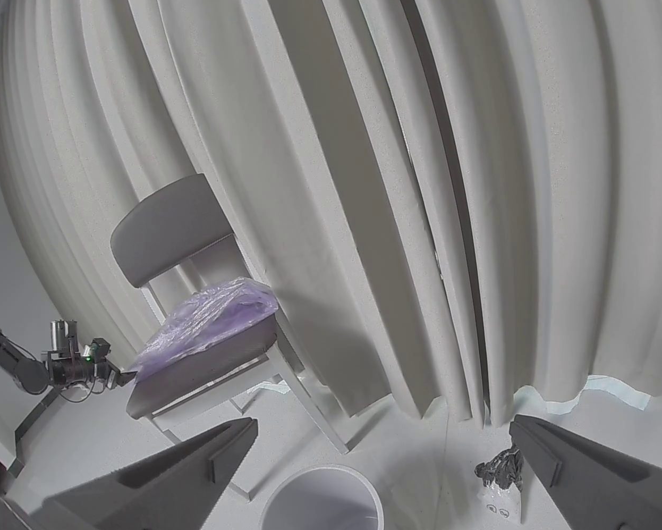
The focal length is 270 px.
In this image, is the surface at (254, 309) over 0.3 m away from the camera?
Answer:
Yes.
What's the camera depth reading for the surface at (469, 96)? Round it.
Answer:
0.29 m.
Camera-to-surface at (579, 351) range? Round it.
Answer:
0.43 m.
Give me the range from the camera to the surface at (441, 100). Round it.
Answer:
0.35 m.
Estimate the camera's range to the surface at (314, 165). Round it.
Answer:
0.47 m.
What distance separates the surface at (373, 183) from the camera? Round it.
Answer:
0.48 m.
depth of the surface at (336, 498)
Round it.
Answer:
0.46 m.
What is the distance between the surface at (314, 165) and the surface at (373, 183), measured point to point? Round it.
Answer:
0.11 m.
